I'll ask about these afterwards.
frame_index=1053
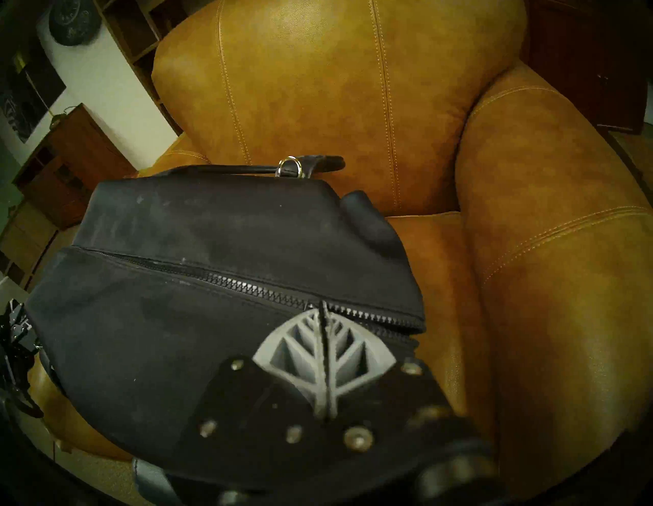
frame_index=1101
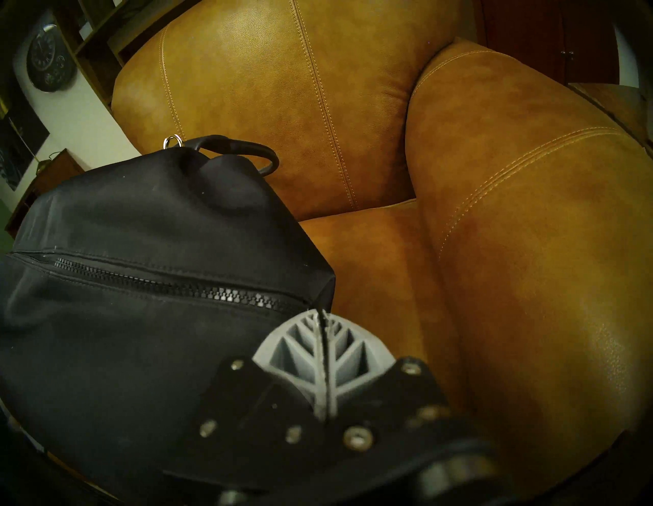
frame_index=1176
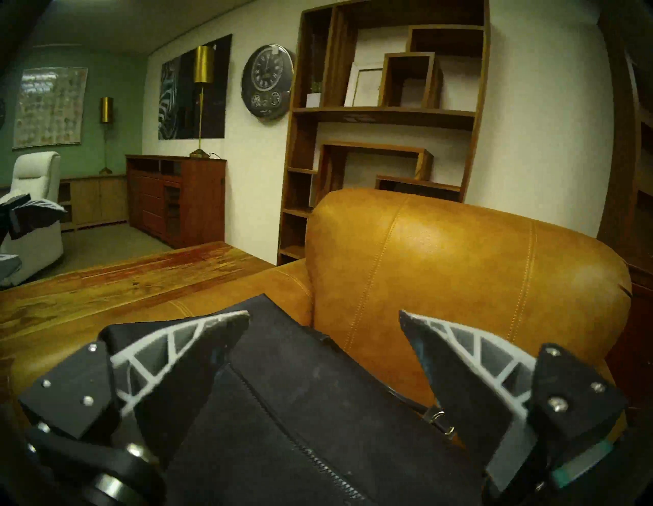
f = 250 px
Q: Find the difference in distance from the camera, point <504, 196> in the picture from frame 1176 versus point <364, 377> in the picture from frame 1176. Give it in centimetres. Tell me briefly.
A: 102.4 centimetres.
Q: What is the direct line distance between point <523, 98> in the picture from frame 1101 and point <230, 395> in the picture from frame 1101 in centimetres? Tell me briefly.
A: Approximately 34.4 centimetres.
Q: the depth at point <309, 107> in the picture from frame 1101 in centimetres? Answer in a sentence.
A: It's about 39.4 centimetres away.
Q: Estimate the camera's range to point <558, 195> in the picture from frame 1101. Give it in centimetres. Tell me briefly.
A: About 14.8 centimetres.
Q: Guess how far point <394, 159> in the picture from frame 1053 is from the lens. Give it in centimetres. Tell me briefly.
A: 43.7 centimetres or so.
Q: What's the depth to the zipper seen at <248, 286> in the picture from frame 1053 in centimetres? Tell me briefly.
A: About 14.5 centimetres from the camera.
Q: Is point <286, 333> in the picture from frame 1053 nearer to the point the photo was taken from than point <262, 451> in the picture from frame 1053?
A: no
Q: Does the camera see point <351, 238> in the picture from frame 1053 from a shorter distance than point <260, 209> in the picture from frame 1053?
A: yes
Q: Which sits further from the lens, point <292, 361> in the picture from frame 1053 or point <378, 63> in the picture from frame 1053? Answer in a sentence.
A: Point <378, 63> in the picture from frame 1053 is the farther one.
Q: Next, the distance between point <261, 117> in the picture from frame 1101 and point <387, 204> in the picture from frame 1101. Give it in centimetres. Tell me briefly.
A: Roughly 27.9 centimetres in a straight line.
